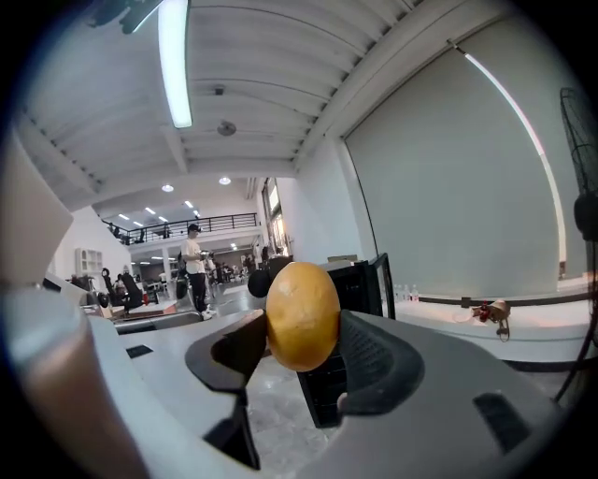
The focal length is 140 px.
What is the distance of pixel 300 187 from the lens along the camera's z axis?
2.83 meters

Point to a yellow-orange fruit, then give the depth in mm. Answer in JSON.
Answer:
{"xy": [302, 313], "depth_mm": 82}

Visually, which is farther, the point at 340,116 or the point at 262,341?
the point at 340,116

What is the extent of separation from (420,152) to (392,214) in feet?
2.33

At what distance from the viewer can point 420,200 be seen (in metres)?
1.13

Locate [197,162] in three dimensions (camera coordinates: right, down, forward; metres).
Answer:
(-1.851, -1.416, 1.983)

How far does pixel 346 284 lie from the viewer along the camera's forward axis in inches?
25.08

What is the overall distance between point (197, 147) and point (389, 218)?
296.0 cm

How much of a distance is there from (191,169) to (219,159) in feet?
1.75

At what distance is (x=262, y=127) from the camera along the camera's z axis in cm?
176.0

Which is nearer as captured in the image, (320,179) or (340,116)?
(340,116)

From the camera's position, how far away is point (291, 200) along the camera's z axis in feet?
11.03

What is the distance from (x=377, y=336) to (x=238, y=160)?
3016 millimetres

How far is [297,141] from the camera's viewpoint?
2.25m

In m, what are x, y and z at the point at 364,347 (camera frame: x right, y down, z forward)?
(0.033, 0.056, 0.062)

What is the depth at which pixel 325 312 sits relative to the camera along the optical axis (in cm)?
8.5

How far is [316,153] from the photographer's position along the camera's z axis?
85.11 inches

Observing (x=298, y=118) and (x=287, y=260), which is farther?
(x=287, y=260)
